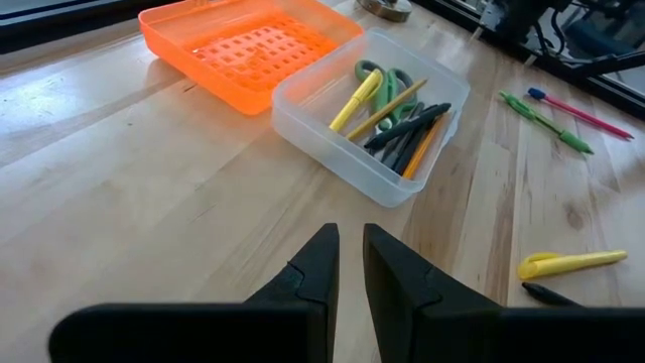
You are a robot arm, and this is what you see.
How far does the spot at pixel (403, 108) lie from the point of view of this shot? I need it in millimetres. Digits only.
341
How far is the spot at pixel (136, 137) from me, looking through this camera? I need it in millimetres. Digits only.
227
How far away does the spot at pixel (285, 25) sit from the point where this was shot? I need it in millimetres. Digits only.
397
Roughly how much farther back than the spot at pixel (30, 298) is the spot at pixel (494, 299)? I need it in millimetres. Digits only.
80
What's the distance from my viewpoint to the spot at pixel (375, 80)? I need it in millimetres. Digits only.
333
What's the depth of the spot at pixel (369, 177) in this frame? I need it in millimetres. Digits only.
241
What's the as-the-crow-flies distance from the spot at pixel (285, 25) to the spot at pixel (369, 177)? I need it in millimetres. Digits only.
257
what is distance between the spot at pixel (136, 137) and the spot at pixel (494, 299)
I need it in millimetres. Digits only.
276
